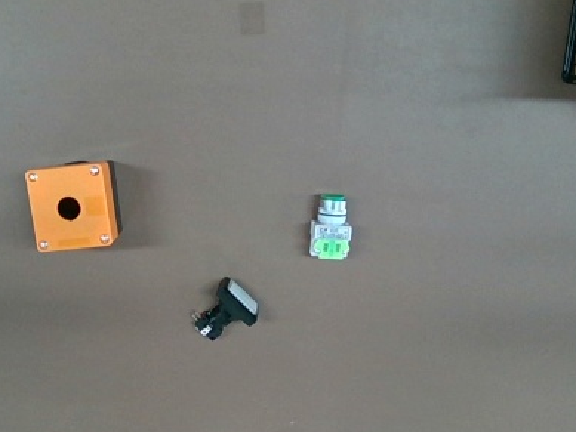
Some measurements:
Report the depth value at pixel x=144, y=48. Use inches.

21.9

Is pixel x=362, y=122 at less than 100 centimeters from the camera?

Yes

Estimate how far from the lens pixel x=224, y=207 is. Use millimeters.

592

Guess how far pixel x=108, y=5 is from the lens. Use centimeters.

54.6

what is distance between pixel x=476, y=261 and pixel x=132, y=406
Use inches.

16.0

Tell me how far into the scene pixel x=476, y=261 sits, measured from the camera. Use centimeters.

63.4

